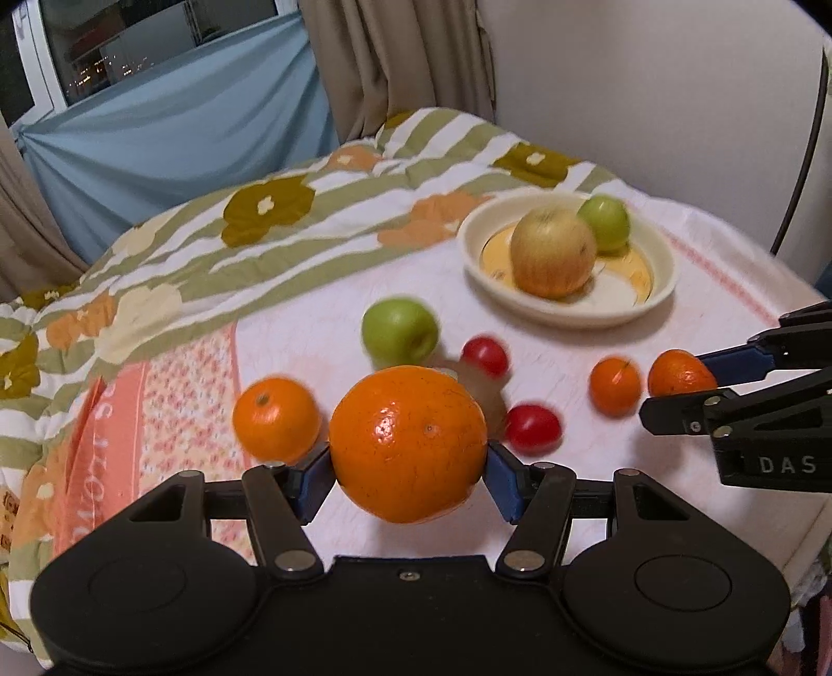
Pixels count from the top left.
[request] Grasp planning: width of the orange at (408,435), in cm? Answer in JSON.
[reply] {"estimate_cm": 6}
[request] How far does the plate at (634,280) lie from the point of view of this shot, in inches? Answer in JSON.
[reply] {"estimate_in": 12}
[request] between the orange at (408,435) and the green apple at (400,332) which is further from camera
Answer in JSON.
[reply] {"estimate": "green apple"}
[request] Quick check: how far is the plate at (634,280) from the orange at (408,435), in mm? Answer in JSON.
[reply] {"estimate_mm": 283}
